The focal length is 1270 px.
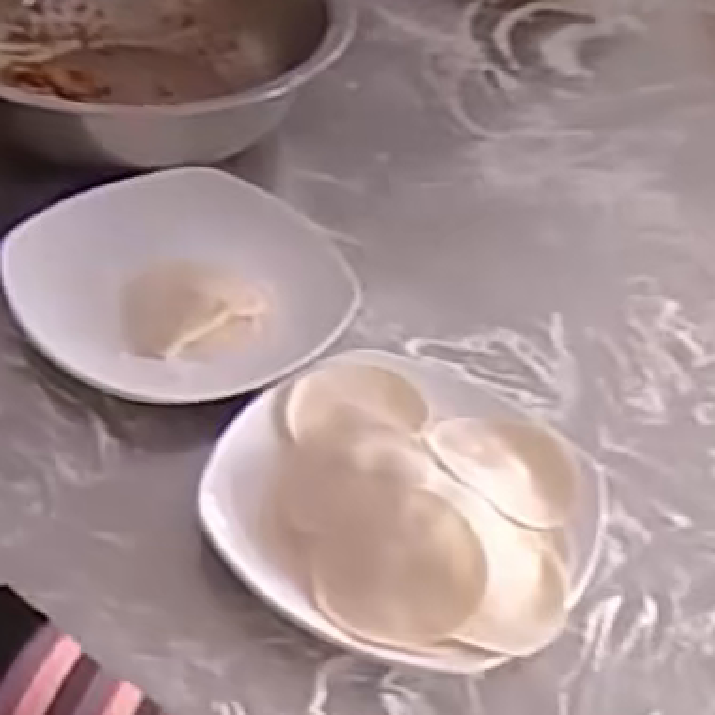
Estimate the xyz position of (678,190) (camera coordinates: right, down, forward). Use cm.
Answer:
(20.9, -10.9, 85.5)

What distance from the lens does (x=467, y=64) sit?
0.952 meters

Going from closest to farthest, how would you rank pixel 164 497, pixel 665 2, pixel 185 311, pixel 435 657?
pixel 435 657
pixel 164 497
pixel 185 311
pixel 665 2

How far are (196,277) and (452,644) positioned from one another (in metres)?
0.262

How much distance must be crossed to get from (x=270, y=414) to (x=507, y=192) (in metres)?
0.268

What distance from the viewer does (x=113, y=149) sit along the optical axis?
0.754 m

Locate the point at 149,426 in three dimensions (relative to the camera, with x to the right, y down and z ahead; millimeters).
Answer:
(-107, 35, 646)

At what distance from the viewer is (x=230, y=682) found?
21.48 inches

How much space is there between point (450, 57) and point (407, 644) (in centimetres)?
53.2

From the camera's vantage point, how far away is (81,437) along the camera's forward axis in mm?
635

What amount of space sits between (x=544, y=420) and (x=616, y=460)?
42mm

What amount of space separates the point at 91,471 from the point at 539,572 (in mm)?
220

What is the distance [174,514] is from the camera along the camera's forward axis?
59.6 centimetres

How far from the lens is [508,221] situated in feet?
2.622

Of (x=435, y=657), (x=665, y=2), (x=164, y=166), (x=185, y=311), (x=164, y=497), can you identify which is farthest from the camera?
(x=665, y=2)

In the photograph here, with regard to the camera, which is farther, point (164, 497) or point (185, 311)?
point (185, 311)

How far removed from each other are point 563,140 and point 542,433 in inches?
11.63

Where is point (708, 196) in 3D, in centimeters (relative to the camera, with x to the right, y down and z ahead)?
(22.9, -10.5, 85.7)

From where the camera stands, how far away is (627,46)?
100.1 cm

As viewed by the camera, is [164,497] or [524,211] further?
[524,211]

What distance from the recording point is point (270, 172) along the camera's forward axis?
83.3cm

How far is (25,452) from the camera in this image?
24.40 inches

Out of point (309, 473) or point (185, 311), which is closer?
point (309, 473)
